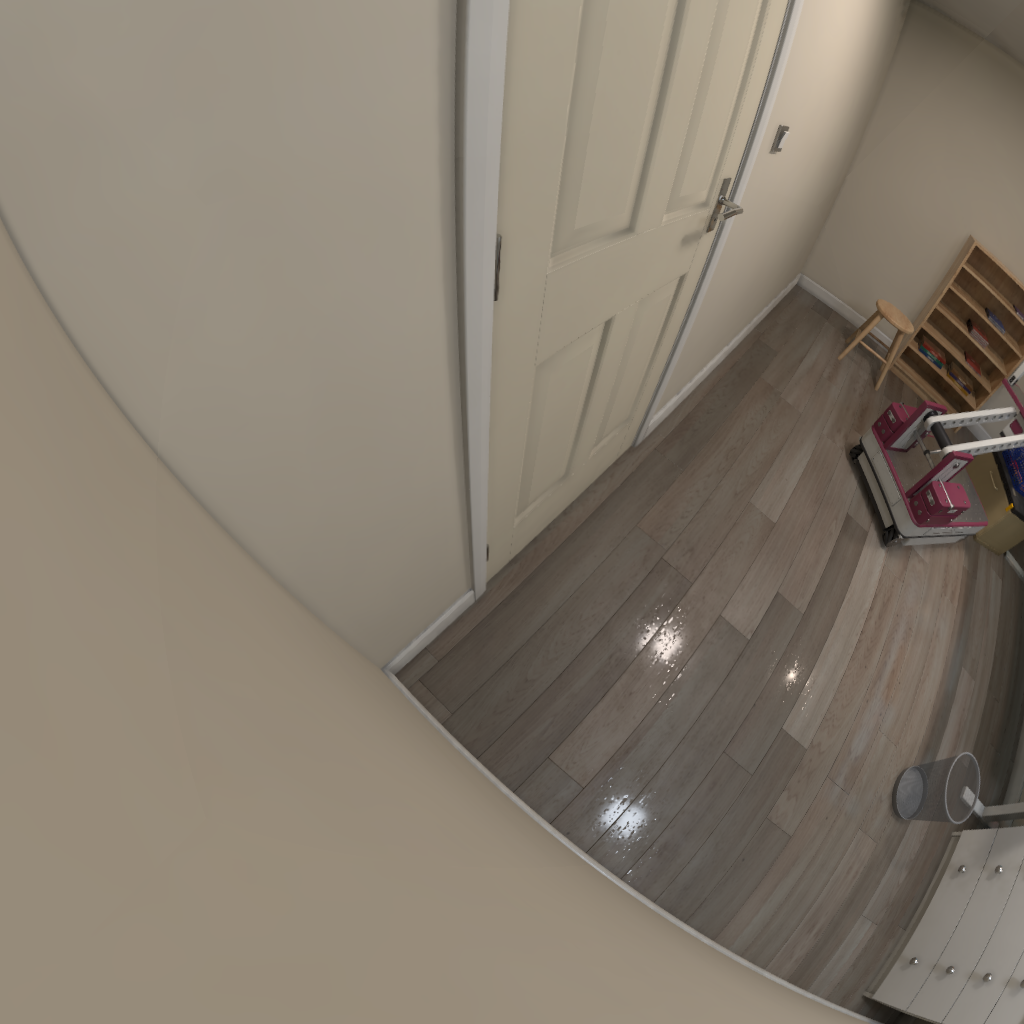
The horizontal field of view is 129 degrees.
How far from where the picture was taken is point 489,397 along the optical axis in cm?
65.5

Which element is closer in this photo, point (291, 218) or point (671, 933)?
point (291, 218)

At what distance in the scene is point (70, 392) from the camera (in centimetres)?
14.9

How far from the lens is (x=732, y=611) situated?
4.548 ft

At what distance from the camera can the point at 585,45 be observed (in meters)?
0.301

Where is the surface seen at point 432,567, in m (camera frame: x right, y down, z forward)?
(-0.171, 0.119, 0.957)

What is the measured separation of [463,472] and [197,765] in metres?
0.708

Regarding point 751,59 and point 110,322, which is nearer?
point 110,322

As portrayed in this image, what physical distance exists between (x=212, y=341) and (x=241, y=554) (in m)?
0.232

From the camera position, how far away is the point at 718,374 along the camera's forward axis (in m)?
1.965

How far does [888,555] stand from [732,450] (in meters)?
0.906

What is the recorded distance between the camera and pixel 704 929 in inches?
33.83

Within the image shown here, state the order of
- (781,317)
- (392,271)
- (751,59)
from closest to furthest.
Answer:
(392,271), (751,59), (781,317)

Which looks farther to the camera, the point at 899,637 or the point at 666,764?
the point at 899,637

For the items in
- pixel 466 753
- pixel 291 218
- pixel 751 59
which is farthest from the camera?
pixel 466 753

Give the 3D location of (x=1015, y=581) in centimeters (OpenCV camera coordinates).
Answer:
(306.2, 42.3, 149.1)

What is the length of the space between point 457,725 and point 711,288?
148.4cm

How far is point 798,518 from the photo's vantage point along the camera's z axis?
1.588 metres

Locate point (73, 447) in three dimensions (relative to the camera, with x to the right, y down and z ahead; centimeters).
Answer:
(-18.5, -2.7, 12.6)

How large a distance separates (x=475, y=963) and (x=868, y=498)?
2.320 metres

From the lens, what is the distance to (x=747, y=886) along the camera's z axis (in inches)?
36.39

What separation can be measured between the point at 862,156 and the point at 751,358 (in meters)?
1.800

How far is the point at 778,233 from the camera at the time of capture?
1.364m
